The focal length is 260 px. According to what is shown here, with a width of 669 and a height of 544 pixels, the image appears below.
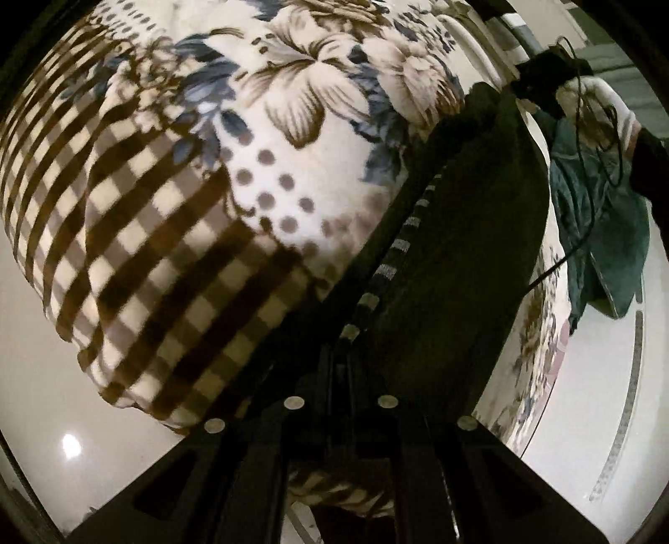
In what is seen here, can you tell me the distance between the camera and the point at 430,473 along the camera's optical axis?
0.044 metres

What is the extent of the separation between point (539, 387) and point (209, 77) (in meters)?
0.663

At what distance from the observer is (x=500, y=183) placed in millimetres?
224

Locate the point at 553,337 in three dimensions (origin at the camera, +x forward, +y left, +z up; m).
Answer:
(0.409, -0.486, -0.125)

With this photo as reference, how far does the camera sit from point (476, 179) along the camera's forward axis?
0.688ft

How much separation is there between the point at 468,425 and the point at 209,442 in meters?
0.074

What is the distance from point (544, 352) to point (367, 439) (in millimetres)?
534

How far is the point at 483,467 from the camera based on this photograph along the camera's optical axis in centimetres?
4.2

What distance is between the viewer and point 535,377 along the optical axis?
14.14 inches

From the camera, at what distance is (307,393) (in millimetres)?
84

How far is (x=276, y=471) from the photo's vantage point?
0.156 ft

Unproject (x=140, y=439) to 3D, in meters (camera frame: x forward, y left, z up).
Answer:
(0.102, 0.122, -0.099)

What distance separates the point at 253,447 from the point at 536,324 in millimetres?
473

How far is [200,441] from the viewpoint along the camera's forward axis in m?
0.054

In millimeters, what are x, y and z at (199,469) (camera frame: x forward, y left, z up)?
(44, 34, -47)

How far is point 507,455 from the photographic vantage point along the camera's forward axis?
0.144 feet
